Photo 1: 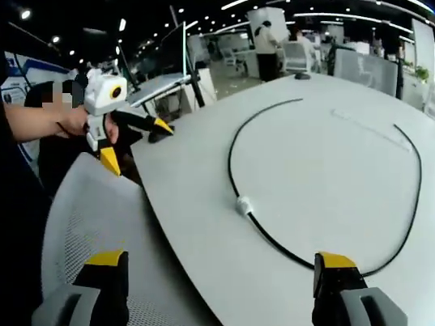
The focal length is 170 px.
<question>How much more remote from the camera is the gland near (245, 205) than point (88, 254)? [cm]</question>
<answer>10.5 centimeters.</answer>
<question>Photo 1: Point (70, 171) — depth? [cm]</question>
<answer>22.5 centimeters.</answer>
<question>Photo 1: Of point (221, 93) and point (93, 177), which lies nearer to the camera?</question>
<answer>Point (93, 177).</answer>
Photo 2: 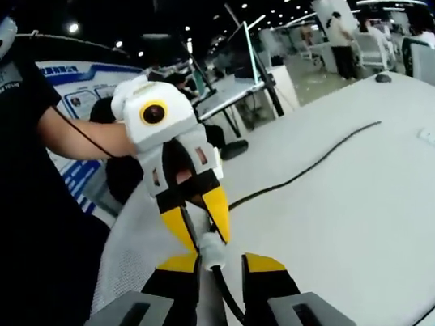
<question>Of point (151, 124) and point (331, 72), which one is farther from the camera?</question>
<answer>Point (331, 72).</answer>
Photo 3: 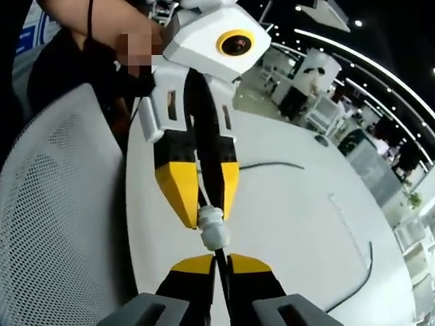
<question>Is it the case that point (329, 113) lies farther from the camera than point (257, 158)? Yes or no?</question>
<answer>Yes.</answer>
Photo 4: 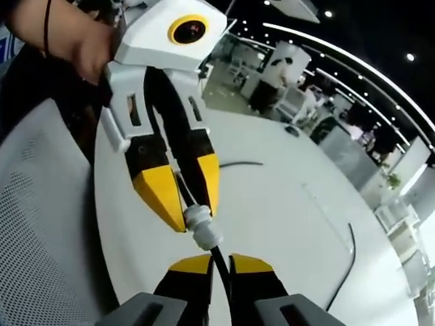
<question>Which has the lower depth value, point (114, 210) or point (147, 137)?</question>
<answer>Point (147, 137).</answer>
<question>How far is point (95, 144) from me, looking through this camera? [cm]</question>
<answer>32.1 centimeters.</answer>
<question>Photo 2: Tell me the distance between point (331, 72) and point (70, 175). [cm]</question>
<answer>476.2 centimeters.</answer>
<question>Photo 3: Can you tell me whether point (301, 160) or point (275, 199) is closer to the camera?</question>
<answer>Point (275, 199).</answer>
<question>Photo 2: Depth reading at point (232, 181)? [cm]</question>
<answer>44.9 centimeters.</answer>
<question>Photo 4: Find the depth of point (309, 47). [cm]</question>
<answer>359.8 centimeters.</answer>
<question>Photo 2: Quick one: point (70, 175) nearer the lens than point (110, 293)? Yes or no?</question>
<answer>No.</answer>
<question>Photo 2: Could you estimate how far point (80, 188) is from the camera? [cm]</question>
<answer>112.5 centimeters.</answer>
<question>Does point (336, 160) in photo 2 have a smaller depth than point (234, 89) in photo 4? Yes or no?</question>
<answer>Yes.</answer>
